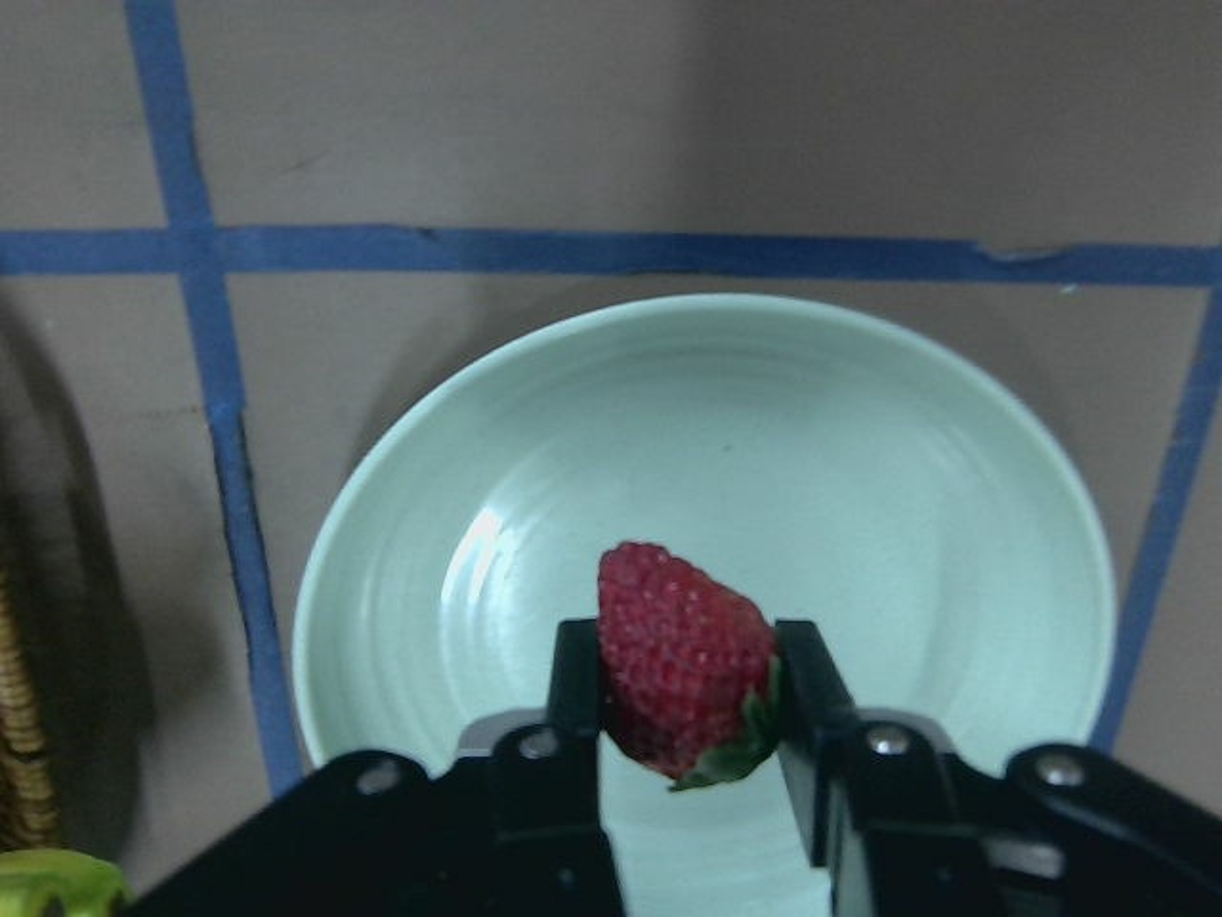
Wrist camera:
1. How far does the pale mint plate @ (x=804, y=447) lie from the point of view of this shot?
Maybe 21.1 cm.
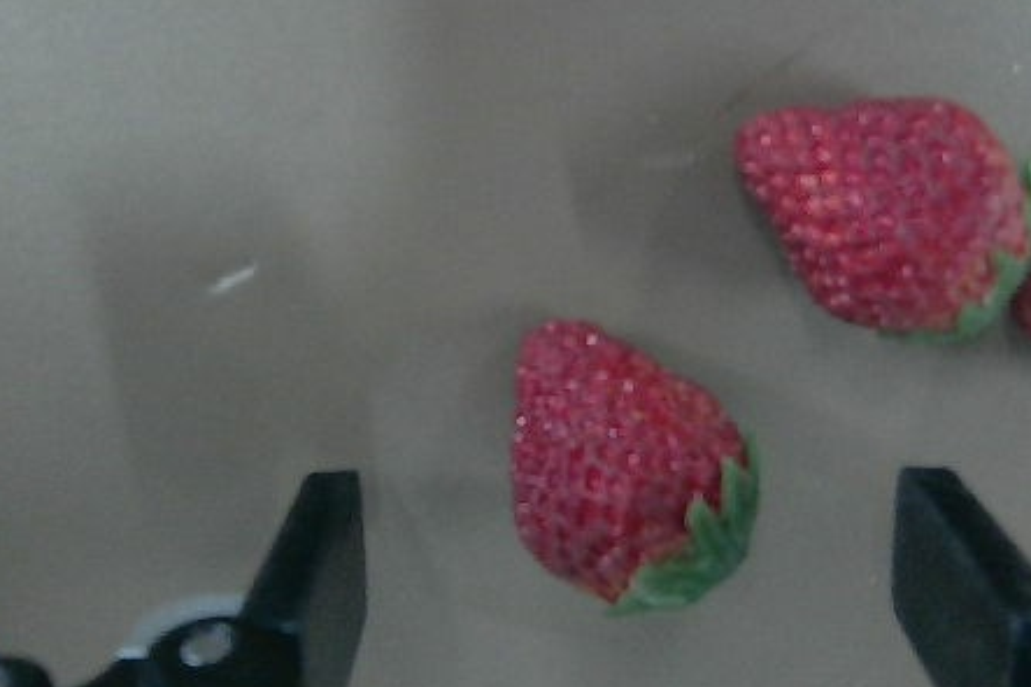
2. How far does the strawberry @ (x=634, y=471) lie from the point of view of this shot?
Maybe 13.4 cm.
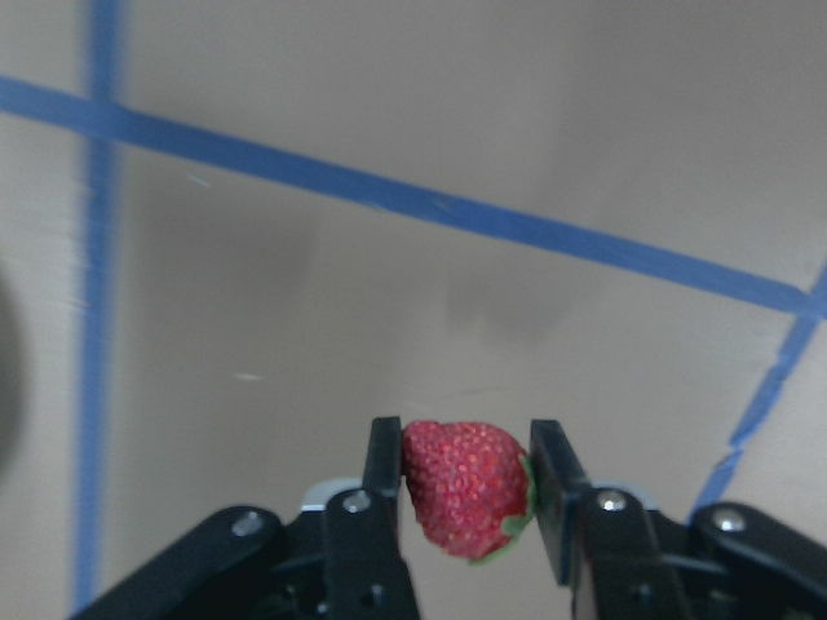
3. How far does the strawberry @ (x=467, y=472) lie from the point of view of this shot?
Maybe 13.2 cm.
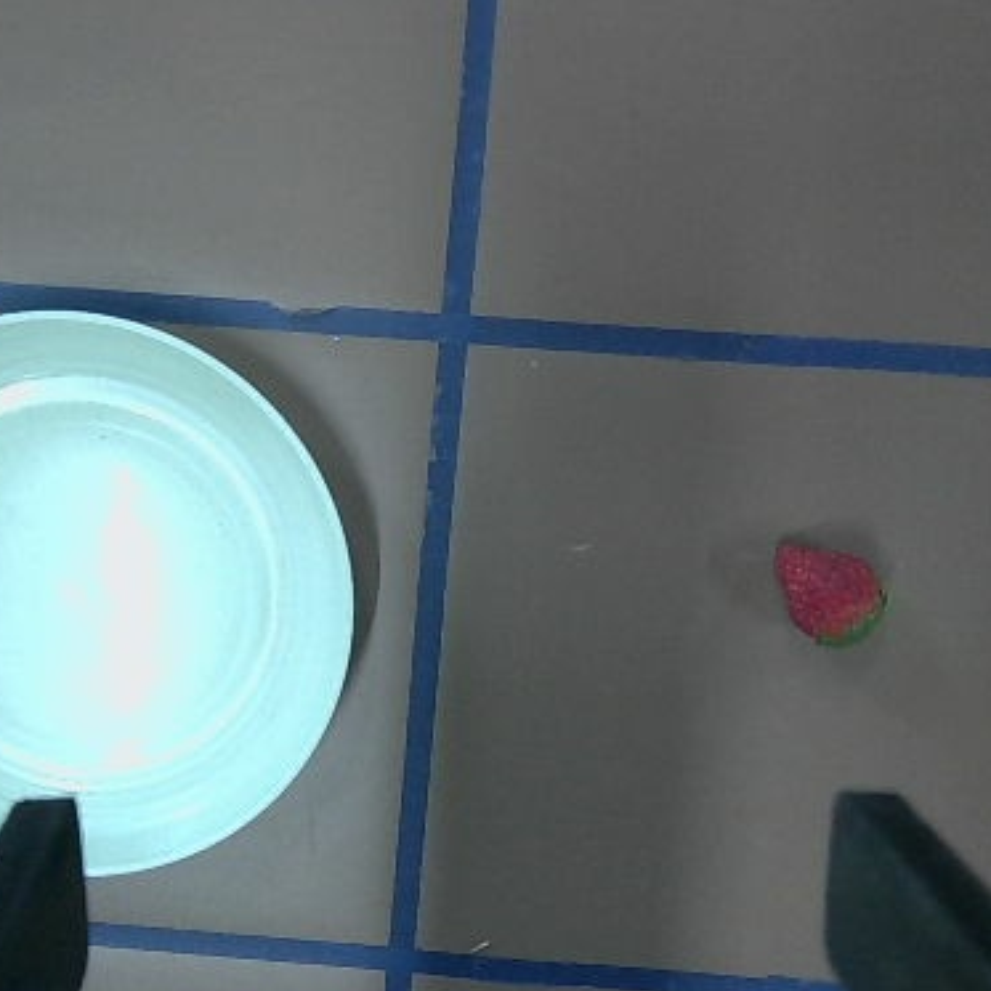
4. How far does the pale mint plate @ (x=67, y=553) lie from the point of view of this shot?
Maybe 43.9 cm.
